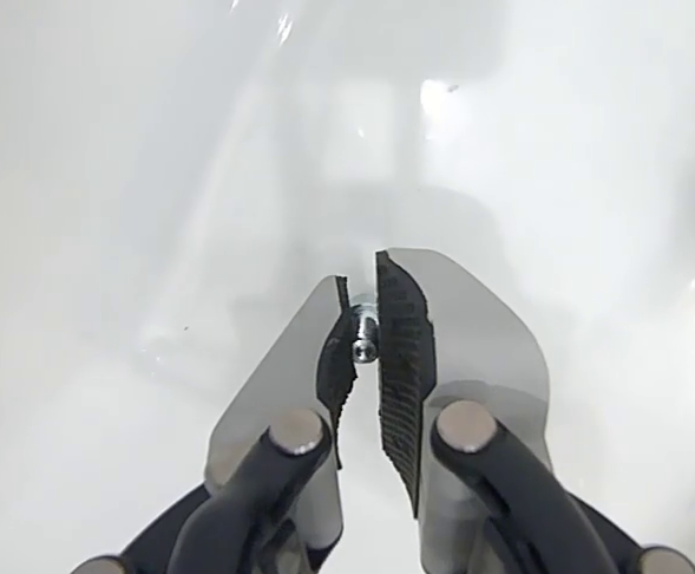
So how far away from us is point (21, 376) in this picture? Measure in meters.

0.165 meters from the camera.

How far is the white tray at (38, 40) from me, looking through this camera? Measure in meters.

0.127 meters.

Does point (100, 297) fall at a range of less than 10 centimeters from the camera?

no

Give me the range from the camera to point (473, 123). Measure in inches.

Roughly 4.9 inches from the viewpoint.

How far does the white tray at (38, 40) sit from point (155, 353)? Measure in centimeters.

Approximately 7.8 centimeters.

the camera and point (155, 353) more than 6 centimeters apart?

yes

